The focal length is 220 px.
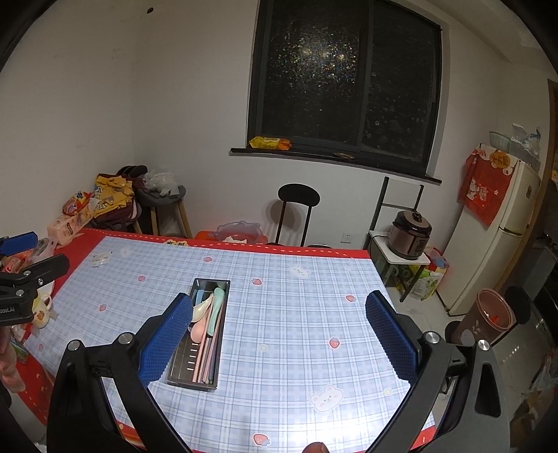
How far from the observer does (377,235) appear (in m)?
1.475

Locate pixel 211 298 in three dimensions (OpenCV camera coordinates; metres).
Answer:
(-0.161, 0.160, 0.483)

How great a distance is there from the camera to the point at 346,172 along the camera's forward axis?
1.325 meters

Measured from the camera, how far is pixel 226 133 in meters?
1.200

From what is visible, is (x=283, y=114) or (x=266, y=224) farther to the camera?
(x=266, y=224)

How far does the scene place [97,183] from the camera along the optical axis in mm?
880

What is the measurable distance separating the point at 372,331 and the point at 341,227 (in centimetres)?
115.0

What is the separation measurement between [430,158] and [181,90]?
1868 mm

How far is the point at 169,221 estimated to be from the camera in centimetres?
147.8

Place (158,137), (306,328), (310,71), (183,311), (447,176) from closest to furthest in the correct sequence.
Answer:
(183,311) → (306,328) → (310,71) → (158,137) → (447,176)

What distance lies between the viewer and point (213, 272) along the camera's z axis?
1.982 feet

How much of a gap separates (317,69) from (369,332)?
143.5cm

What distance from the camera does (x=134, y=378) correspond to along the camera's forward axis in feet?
0.145

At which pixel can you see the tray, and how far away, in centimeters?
[225,285], 53.0 centimeters

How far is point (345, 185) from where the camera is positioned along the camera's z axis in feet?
4.501

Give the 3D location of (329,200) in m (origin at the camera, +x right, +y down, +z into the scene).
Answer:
(0.353, -0.213, 1.433)

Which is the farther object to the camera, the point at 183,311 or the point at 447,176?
the point at 447,176

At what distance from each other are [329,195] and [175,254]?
1.076m
